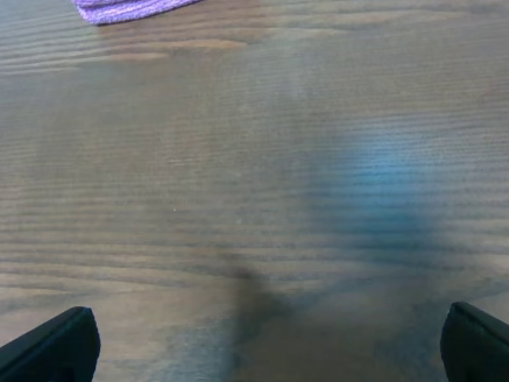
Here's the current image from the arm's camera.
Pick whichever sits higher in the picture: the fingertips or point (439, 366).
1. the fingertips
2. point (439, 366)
1
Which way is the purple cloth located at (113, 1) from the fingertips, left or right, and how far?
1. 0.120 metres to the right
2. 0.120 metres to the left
2
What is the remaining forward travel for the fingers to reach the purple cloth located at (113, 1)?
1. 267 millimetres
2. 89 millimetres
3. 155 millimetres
1
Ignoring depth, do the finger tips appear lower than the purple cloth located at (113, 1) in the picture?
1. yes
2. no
1
